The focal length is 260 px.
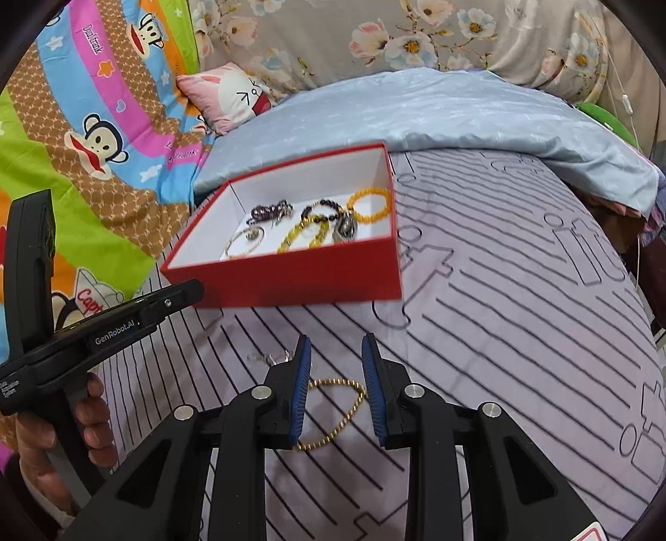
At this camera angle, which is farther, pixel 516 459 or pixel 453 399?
pixel 453 399

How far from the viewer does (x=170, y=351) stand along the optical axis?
0.234m

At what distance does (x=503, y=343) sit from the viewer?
0.506 ft

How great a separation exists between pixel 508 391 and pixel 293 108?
3.232ft

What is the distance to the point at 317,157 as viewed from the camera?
30.1 cm

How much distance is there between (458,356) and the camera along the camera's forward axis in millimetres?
161

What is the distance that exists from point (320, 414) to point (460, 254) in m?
0.180

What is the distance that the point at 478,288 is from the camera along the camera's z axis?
0.621 ft

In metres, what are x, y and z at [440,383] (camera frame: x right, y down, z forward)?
(0.071, 0.069, 0.153)

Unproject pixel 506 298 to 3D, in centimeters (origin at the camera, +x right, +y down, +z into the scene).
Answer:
(13.9, 1.5, 17.4)

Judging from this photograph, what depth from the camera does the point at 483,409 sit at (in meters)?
0.062

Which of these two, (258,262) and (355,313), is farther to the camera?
(355,313)

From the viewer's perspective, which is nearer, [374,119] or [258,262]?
[258,262]

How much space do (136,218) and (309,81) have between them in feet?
3.177

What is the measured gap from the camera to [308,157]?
0.303m

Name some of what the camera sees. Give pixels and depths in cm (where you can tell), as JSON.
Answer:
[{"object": "gold twisted chain", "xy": [333, 411]}, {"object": "red box", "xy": [291, 279], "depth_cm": 20.0}]

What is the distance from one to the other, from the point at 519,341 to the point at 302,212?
0.897ft

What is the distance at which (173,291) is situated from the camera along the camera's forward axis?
157 millimetres
